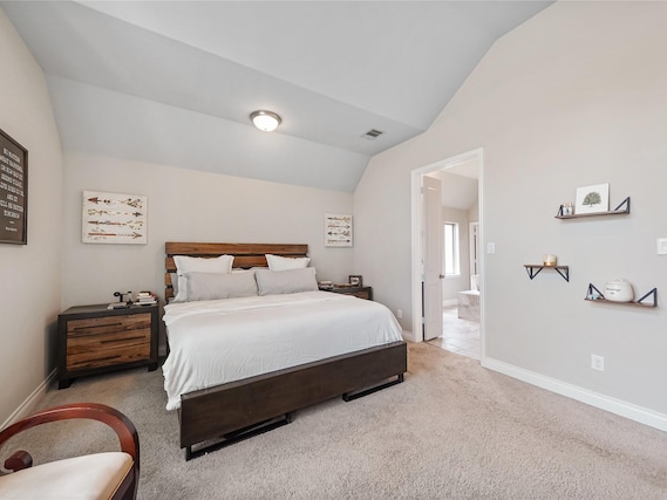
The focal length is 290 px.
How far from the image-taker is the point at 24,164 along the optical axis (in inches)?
83.0

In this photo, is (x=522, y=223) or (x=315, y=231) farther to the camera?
(x=315, y=231)

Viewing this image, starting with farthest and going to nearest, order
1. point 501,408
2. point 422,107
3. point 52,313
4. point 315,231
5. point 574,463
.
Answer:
point 315,231 > point 422,107 > point 52,313 > point 501,408 > point 574,463

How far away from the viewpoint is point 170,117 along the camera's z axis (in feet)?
10.1

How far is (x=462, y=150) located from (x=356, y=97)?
130 centimetres

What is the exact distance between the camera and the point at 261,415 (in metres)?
1.90

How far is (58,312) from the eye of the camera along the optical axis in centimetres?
283

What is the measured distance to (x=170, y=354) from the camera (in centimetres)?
179

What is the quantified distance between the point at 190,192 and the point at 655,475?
4557mm

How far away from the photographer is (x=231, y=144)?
3.54m

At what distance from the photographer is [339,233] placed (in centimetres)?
480

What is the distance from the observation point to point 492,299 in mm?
2957

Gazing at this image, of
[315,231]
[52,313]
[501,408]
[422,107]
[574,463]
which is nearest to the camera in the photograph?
[574,463]

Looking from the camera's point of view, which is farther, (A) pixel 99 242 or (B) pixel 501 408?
(A) pixel 99 242

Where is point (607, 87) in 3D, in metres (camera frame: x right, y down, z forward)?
(2.09, -1.24, 2.20)

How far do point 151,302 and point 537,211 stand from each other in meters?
3.83

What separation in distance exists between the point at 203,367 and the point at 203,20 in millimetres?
2410

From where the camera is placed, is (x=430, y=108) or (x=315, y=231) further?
(x=315, y=231)

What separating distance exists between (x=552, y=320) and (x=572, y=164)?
1.33 metres

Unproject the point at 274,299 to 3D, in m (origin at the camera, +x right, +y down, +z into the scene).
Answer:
(-0.63, 0.52, 3.05)

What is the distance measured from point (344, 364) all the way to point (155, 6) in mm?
2883

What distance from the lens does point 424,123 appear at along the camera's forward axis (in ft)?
11.5

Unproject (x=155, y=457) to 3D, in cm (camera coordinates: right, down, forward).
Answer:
(-106, 123, 170)
